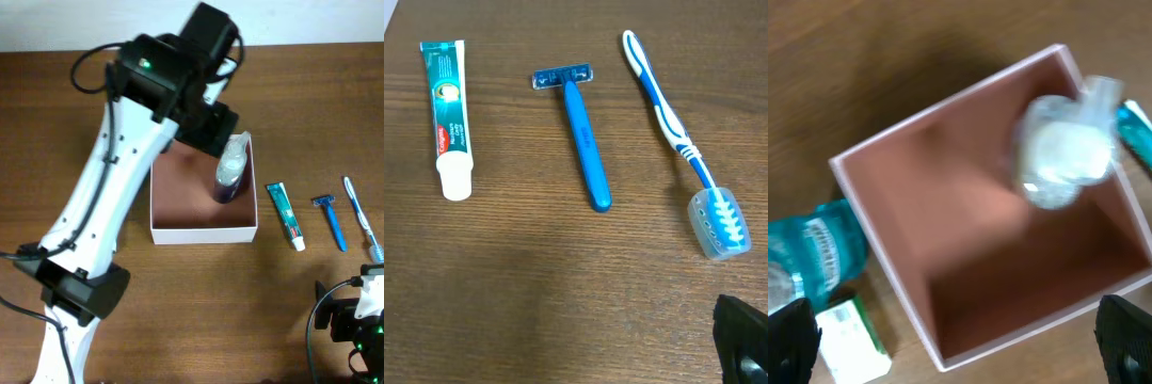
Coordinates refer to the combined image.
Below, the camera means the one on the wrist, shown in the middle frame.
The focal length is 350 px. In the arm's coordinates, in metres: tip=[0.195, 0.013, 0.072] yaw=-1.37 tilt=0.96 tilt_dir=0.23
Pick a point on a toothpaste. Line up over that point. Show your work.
Toothpaste: pixel (448, 118)
Spot straight below the gripper: (537, 350)
Offset right in the image ~ -0.055 m
Offset up in the image ~ 0.132 m
Image right, in the arm's axes = (cos(yaw), sin(yaw)) = (cos(-1.37), sin(-1.37)) = (0.199, -0.980)
Image up, in the arm's axes = (-sin(yaw), cos(yaw)) = (0.980, 0.199)
Move = offset right * image right + offset up * image up = -0.055 * (0.199, -0.980) + 0.132 * (0.980, 0.199) = (0.118, 0.080) m
New position = tip + move = (0.195, 0.013) + (0.118, 0.080) = (0.313, 0.093) m
Distance to move = sqrt(0.118**2 + 0.080**2) = 0.143 m
Lined up before the move (within 0.02 m)? 0.143 >= 0.02, so no
